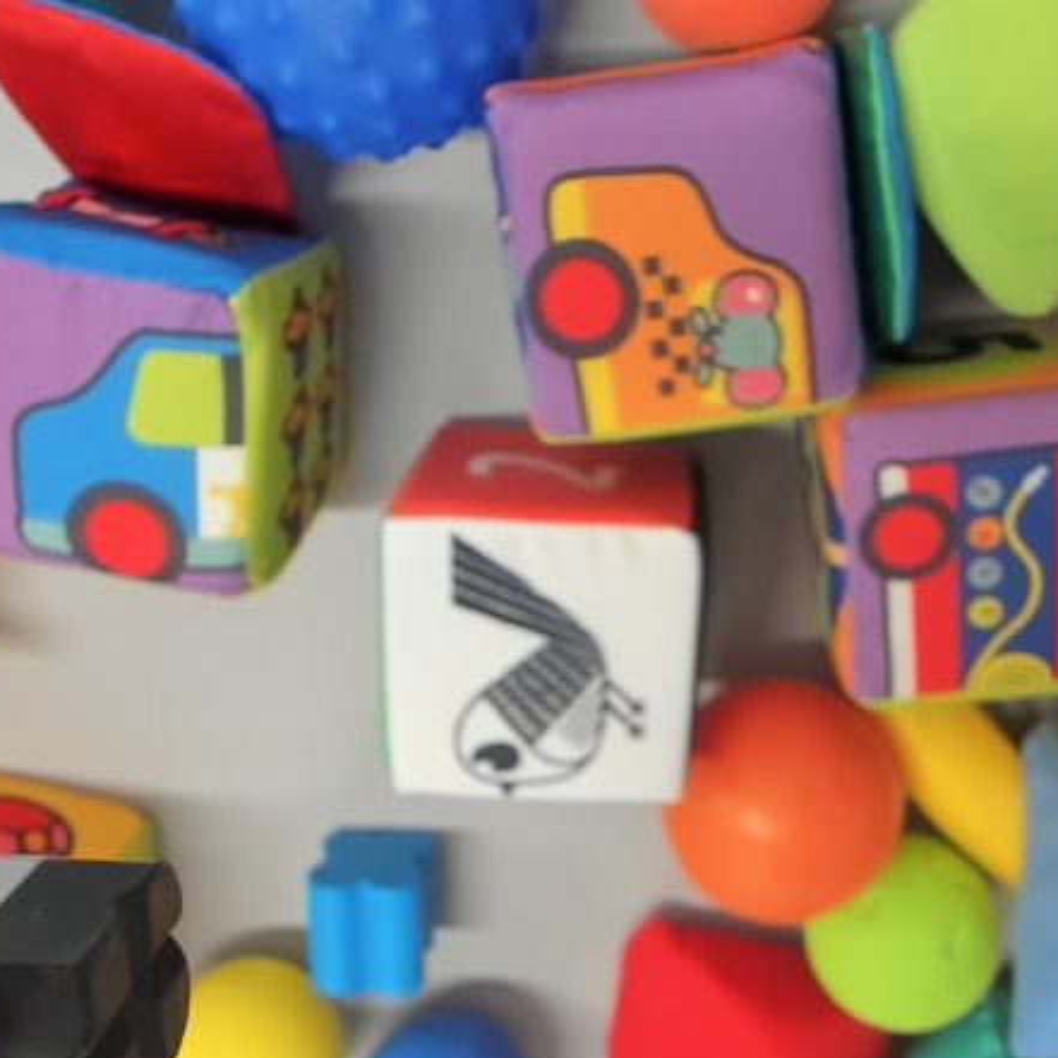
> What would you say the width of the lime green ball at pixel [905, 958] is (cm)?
5.9 centimetres
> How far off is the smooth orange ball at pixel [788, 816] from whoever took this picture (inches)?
13.3 inches
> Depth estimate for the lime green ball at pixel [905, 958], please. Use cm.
36.5 centimetres
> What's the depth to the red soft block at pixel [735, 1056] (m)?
0.387 metres
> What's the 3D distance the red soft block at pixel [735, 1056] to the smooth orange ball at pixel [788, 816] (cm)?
10.0 centimetres
